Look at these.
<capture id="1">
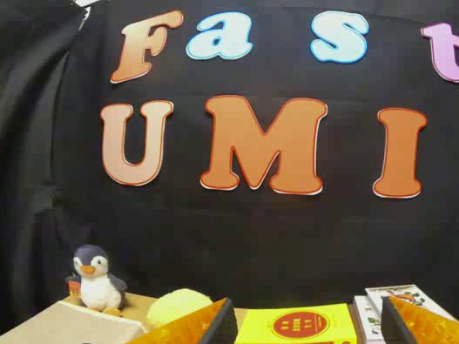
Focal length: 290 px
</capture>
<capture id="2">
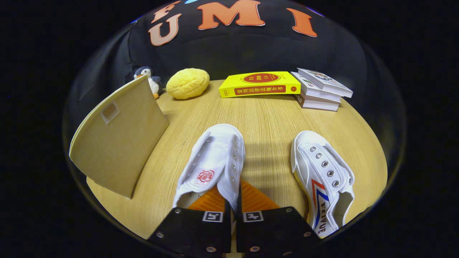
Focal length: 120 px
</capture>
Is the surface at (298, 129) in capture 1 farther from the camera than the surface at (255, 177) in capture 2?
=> yes
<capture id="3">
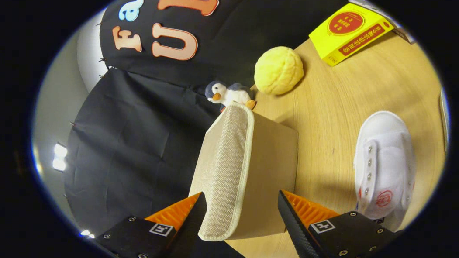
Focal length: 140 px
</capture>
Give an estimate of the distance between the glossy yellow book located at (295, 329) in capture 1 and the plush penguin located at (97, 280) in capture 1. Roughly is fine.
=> approximately 53 centimetres
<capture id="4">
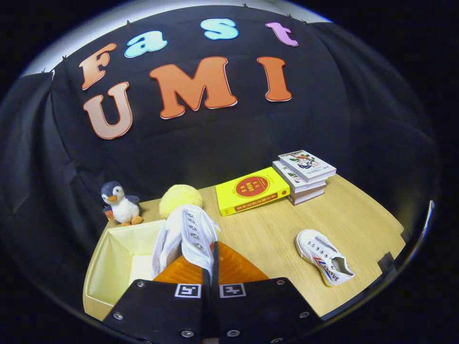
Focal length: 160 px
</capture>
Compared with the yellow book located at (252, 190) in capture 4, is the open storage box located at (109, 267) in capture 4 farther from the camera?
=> no
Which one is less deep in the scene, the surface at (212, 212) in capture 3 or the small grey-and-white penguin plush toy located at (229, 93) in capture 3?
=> the surface at (212, 212) in capture 3
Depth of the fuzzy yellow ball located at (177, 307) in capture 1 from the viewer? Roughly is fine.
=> approximately 55 centimetres
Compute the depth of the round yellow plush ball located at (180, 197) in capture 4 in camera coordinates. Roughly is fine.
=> approximately 50 centimetres
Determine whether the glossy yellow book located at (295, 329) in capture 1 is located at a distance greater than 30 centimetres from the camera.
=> yes
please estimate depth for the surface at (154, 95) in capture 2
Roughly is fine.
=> approximately 46 centimetres
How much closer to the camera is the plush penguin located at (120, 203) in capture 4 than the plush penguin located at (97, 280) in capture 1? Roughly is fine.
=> 15 centimetres
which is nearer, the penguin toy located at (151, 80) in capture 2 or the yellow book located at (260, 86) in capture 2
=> the yellow book
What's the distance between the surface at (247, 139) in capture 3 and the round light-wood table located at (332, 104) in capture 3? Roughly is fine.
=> approximately 21 centimetres
